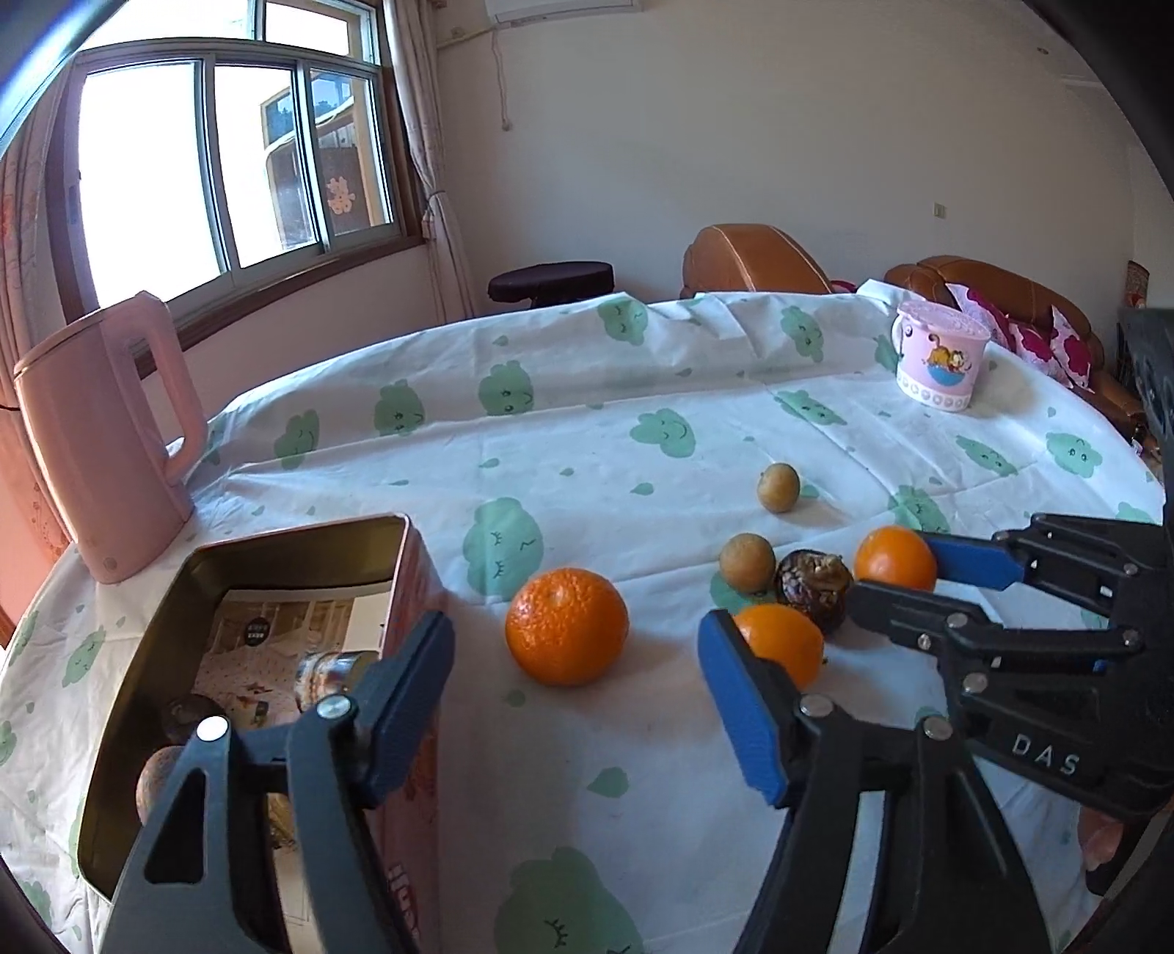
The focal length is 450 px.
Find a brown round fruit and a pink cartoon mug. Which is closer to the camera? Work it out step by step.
Brown round fruit: at (748, 558), depth ≈ 18.2 cm
Pink cartoon mug: at (939, 343), depth ≈ 27.8 cm
Comparison: 18.2 < 27.8
Answer: brown round fruit
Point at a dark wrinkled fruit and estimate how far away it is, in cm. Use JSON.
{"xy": [813, 581], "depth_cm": 16.6}
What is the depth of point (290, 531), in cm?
18.8
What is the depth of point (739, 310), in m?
0.379
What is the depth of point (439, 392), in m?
0.346
